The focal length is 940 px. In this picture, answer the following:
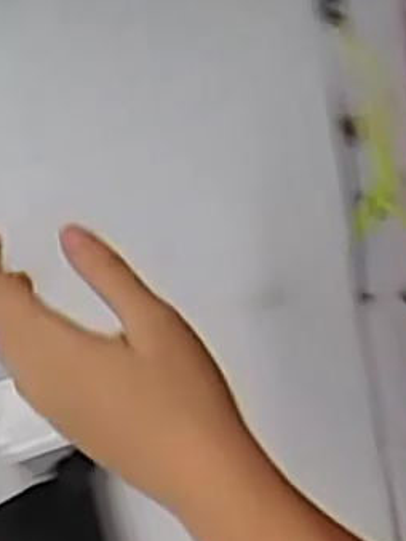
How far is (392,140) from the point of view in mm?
731

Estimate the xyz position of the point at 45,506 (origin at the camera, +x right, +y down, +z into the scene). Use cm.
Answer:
(-10.6, 15.8, 62.6)

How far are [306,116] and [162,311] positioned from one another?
18.12 inches

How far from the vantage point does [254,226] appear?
2.746 ft

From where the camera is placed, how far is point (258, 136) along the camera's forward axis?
81.0 centimetres

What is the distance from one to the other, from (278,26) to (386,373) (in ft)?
0.98

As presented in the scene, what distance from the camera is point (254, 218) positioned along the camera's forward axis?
83.5 centimetres

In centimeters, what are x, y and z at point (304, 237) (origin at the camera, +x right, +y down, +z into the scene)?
(8.8, -2.9, 83.5)

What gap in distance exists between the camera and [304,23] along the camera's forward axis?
2.583 ft

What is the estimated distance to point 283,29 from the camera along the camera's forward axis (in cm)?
78.5

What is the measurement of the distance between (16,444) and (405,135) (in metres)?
0.37

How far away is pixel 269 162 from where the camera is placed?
32.19 inches

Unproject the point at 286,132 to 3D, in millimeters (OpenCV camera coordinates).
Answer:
(71, -118, 812)

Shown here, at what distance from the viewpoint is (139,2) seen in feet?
2.45

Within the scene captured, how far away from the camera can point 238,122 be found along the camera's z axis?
2.636ft

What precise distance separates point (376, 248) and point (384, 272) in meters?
0.02

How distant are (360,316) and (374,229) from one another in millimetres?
65
